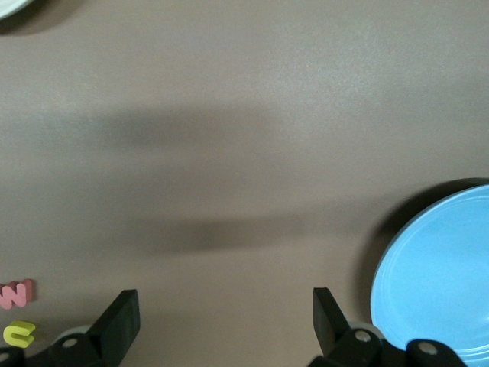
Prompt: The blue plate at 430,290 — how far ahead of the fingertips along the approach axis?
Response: 3.9 inches

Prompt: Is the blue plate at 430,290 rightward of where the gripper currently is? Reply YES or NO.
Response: YES

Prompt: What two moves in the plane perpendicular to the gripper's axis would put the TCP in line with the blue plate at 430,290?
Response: right: 7.2 inches / down: 2.0 inches

